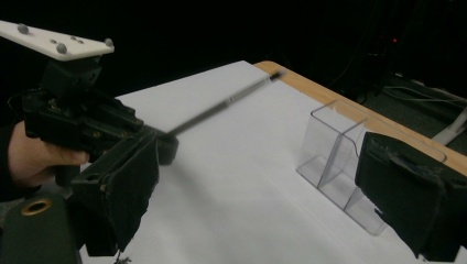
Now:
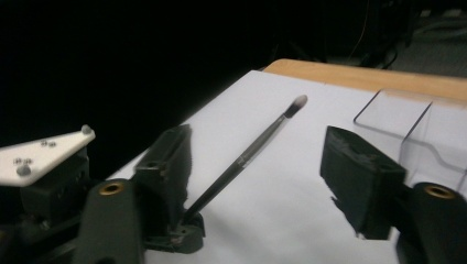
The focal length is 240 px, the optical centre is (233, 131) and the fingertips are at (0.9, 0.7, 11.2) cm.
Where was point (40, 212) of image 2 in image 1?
[52, 91]
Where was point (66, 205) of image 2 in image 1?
[72, 94]
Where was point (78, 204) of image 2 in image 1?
[80, 98]
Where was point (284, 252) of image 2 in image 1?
[225, 200]
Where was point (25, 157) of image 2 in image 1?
[60, 42]
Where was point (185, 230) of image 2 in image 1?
[164, 144]
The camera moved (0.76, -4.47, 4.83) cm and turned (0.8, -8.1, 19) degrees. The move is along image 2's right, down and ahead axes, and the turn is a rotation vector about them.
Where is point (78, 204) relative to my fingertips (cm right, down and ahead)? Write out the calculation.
Match in image 1: (80, 98)
Lens distortion: small
With the camera's turn undone = (80, 98) rotated by (-0.8, 8.1, -19) degrees = (122, 146)
Parallax in y = 146 - 204 = -58 px
Pixels from centre = 146 - 131 = 15 px
Depth = (focal length * move down - pixels from centre * move ahead) / parallax = (240 * (-4.47) - 15 * 4.83) / (-58) = (-1072.8 - 72.45) / (-58) = -1145.25 / (-58) = 19.7 cm
Right of the camera = (x - centre x) * depth / focal length = (78 - 233) * 19.7 / 240 = -12.7 cm
Down from the camera = (y - centre y) * depth / focal length = (204 - 131) * 19.7 / 240 = 6.0 cm
From the fingertips = (right, down, depth) - fingertips = (-12.7, 6.0, 19.7) - (0.9, 0.7, 11.2) = (-13.6, 5.3, 8.5) cm
If I closed now, would that point be between the fingertips? no
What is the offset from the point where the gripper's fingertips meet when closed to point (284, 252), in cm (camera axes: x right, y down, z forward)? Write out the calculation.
Match in image 1: (225, 200)
Lens distortion: small
With the camera's turn undone = (225, 200) rotated by (-0.8, 8.1, -19) degrees = (282, 198)
Parallax in y = 198 - 252 = -54 px
Pixels from centre = 198 - 131 = 67 px
Depth = (focal length * move down - pixels from centre * move ahead) / parallax = (240 * (-4.47) - 67 * 4.83) / (-54) = (-1072.8 - 323.61) / (-54) = -1396.41 / (-54) = 25.9 cm
Right of the camera = (x - centre x) * depth / focal length = (284 - 233) * 25.9 / 240 = 5.5 cm
Down from the camera = (y - centre y) * depth / focal length = (252 - 131) * 25.9 / 240 = 13.1 cm
From the fingertips = (right, down, depth) - fingertips = (5.5, 13.1, 25.9) - (0.9, 0.7, 11.2) = (4.6, 12.4, 14.7) cm
If I closed now, would that point be between the fingertips? no
